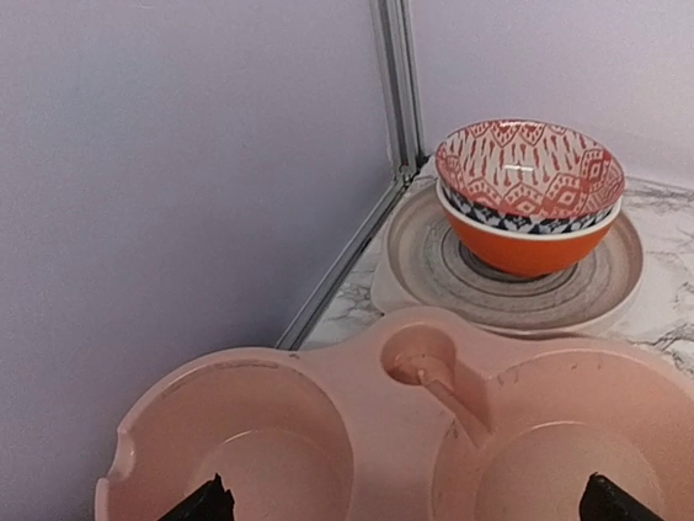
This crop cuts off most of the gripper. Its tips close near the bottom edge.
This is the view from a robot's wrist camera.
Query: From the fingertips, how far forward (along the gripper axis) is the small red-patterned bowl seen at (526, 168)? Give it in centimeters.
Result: About 23.3 centimeters
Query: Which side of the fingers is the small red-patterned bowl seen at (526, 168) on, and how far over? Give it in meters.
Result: Right 0.089 meters
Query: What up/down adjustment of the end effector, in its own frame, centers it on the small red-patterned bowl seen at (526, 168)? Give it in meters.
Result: Up 0.051 meters
